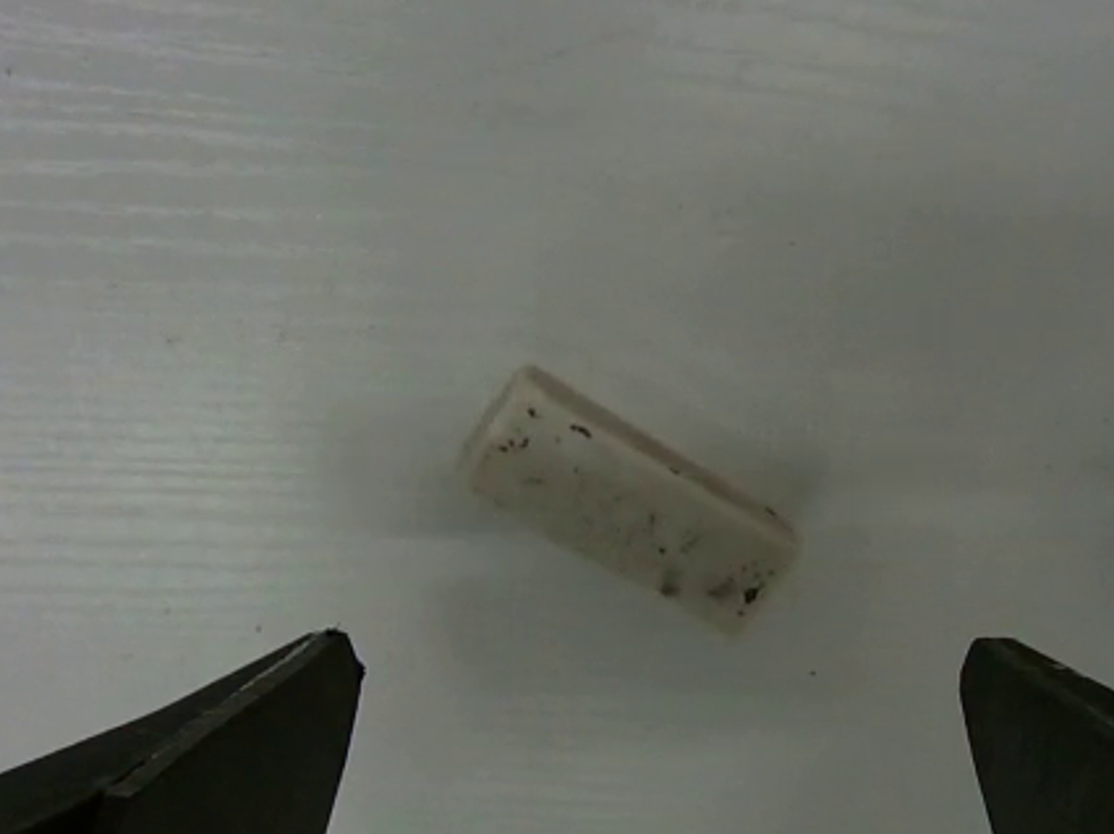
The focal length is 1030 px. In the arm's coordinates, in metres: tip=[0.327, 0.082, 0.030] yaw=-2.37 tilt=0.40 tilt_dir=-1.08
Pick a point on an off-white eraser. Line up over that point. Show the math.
Off-white eraser: at (553, 458)
Going straight down, the gripper lands at: (640, 590)
Offset right in the image ≈ -0.014 m
Offset up in the image ≈ 0.023 m
Image right, in the arm's axes = (cos(yaw), sin(yaw)) = (cos(-2.37), sin(-2.37)) = (-0.717, -0.697)
Image up, in the arm's axes = (-sin(yaw), cos(yaw)) = (0.697, -0.717)
Move = offset right × image right + offset up × image up = -0.014 × (-0.717, -0.697) + 0.023 × (0.697, -0.717) = (0.026, -0.007) m
Goal = tip + move = (0.327, 0.082) + (0.026, -0.007) = (0.353, 0.075) m
Distance to move = √(0.026² + (-0.007)²) = 0.027 m
Lined up before the move (within 0.02 m)? 0.027 ≥ 0.02, so no
